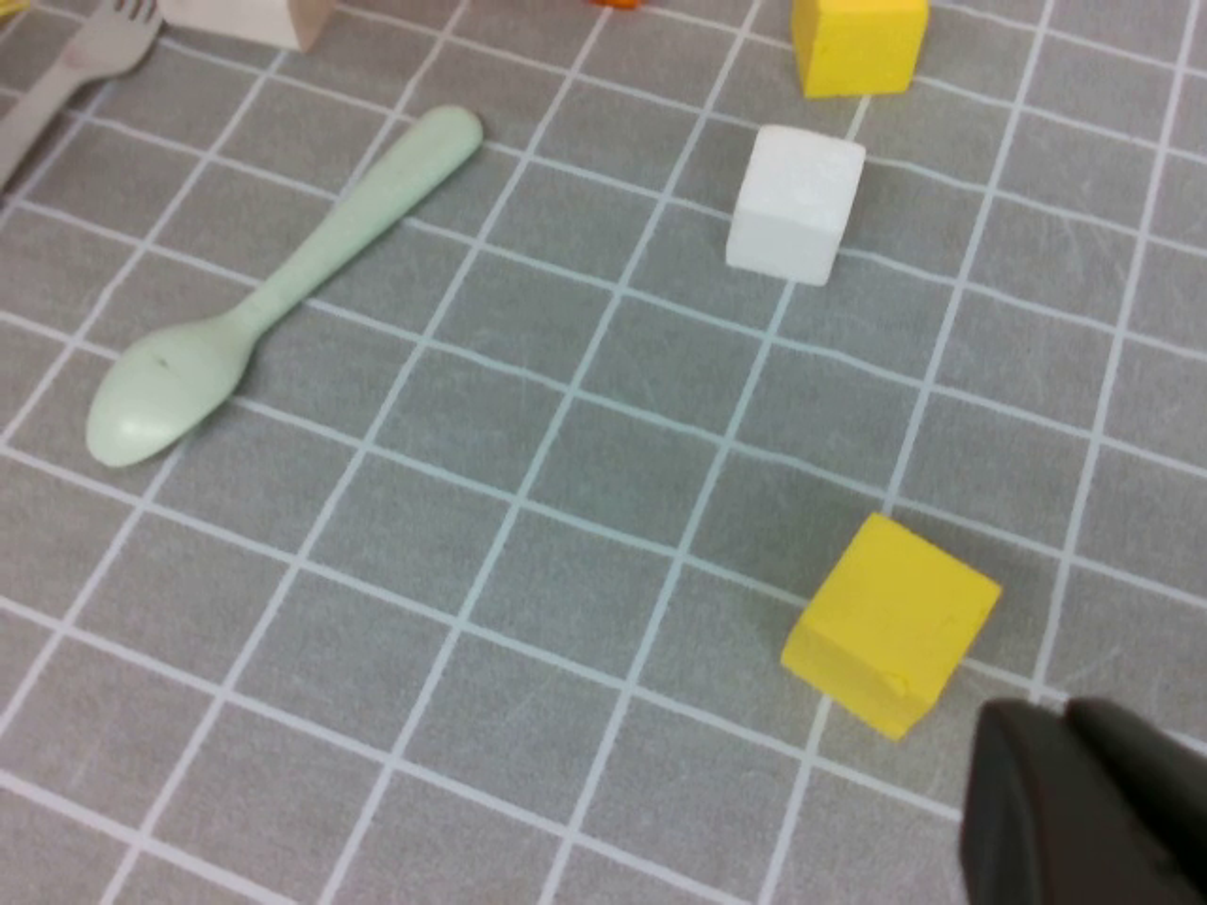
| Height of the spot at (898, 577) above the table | 3.5 centimeters |
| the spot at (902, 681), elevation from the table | 3.3 centimeters |
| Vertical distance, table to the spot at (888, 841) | 0.0 centimeters |
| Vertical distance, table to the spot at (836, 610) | 3.5 centimeters |
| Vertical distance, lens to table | 28.6 centimeters |
